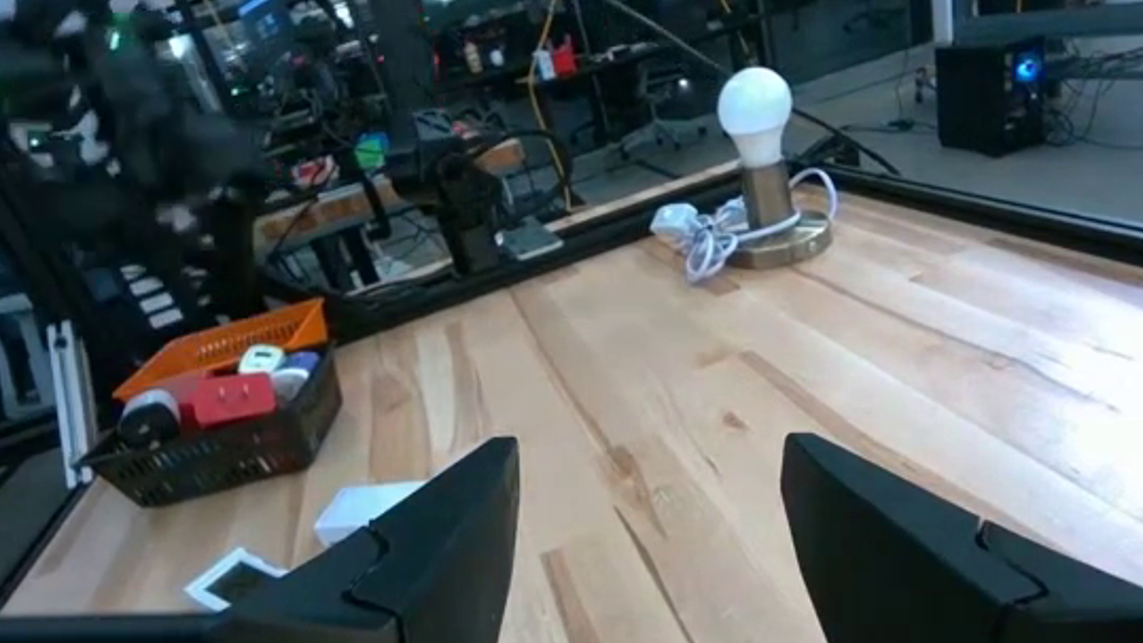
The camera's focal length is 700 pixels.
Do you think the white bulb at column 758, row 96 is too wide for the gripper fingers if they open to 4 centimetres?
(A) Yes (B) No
A
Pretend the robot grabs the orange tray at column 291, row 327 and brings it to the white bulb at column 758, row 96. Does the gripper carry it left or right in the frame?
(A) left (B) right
B
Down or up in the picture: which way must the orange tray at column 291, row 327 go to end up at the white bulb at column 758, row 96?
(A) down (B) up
B
